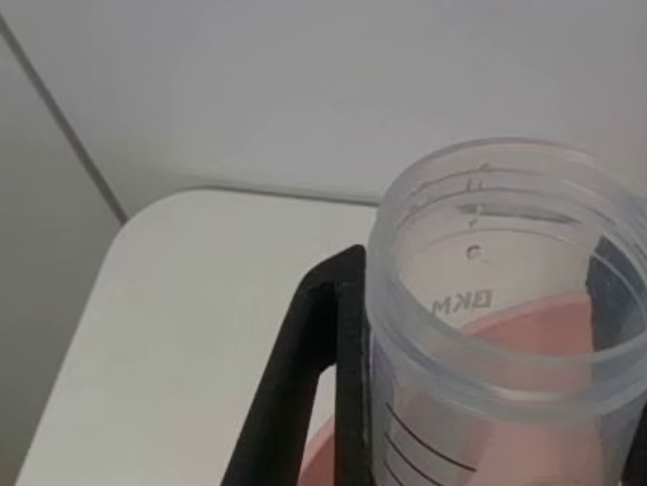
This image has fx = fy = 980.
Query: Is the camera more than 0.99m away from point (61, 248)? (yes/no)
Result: No.
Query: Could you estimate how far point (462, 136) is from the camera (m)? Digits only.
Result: 0.284
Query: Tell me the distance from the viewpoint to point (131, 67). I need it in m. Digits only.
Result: 0.292
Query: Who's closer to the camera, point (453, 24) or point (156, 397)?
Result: point (453, 24)
